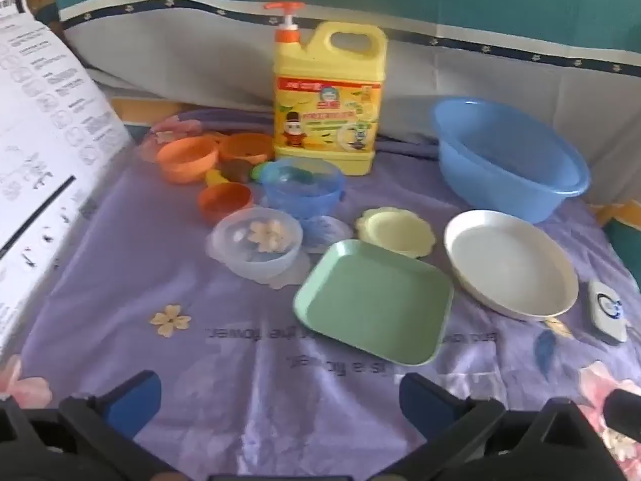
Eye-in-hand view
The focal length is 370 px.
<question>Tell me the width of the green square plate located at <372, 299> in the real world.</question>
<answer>Probably around 145 mm.</answer>
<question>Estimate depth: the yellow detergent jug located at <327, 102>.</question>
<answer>Roughly 453 mm from the viewpoint.</answer>
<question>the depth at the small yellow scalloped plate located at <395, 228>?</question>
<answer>Estimated at 446 mm.</answer>
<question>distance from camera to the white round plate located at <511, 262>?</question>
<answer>The white round plate located at <511, 262> sits about 404 mm away.</answer>
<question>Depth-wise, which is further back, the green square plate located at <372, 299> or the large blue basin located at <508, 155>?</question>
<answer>the large blue basin</answer>
